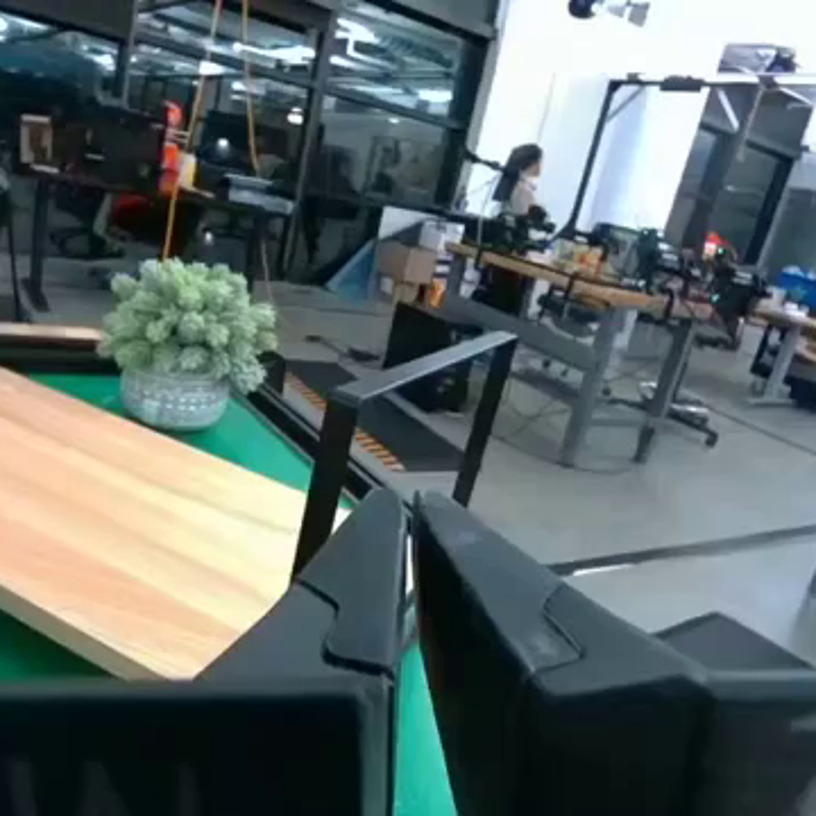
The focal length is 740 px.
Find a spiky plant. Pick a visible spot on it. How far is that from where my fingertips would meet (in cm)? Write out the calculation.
Where the fingertips would meet: pixel (421, 532), depth ≈ 10.9 cm
Spiky plant: pixel (187, 327), depth ≈ 58.2 cm
Ahead = object depth - fingertip depth = 58.2 - 10.9 = 47.3 cm
Right of the fingertips ≈ -13.8 cm
Down from the fingertips ≈ -8.0 cm
Total distance = √(ahead² + right² + down²) = √(47.3² + (-13.8)² + (-8.0)²) = 49.9 cm
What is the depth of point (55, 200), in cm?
446.7
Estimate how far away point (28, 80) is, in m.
4.30
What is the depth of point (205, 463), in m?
0.48
